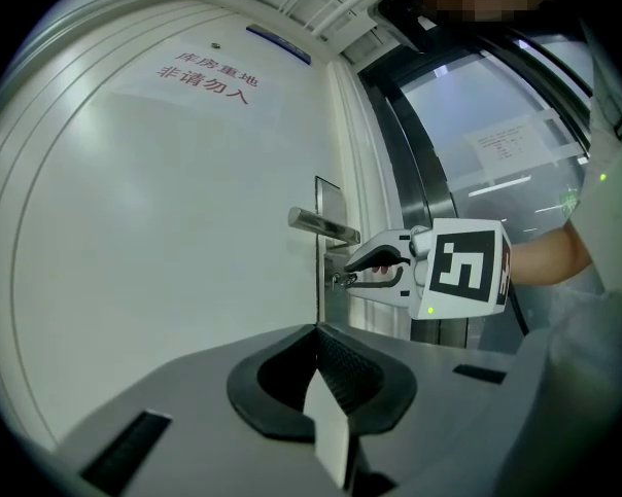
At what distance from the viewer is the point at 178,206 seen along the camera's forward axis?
14.3 cm

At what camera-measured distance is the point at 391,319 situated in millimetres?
304

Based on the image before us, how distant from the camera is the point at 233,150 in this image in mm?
192

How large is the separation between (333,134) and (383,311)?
0.464 metres

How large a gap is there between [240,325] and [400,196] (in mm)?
687

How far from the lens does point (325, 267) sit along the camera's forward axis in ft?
0.848

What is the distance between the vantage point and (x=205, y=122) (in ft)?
0.558

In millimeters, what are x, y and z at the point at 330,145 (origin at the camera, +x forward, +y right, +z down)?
(345, 47, -256)

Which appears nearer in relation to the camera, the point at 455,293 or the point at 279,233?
the point at 455,293

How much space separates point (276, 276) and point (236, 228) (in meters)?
0.080

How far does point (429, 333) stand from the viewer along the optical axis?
1.404 ft

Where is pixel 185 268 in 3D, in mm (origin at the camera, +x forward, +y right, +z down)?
(140, -133, 21)

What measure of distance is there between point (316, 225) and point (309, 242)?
66mm

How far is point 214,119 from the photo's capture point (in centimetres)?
17.9

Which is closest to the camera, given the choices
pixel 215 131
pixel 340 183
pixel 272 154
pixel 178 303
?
pixel 178 303

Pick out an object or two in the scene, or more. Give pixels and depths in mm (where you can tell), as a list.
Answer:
- key [340, 279]: 268 mm
- glass panel [496, 131]
- handle [322, 224]: 189 mm
- white door [138, 244]

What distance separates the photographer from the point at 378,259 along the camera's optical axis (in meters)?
0.214

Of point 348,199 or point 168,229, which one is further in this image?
point 348,199
